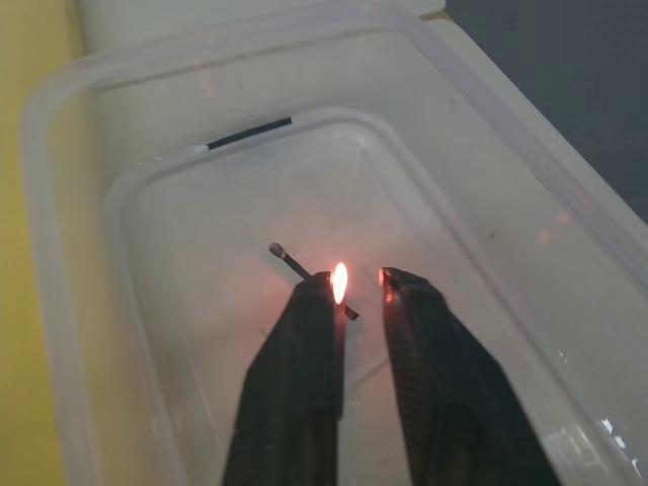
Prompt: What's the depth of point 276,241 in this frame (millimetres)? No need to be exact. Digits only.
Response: 156

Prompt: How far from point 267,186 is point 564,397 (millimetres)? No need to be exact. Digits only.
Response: 138

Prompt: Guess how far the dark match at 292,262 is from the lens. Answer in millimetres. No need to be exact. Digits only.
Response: 152

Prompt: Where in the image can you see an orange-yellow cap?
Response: can't see any orange-yellow cap

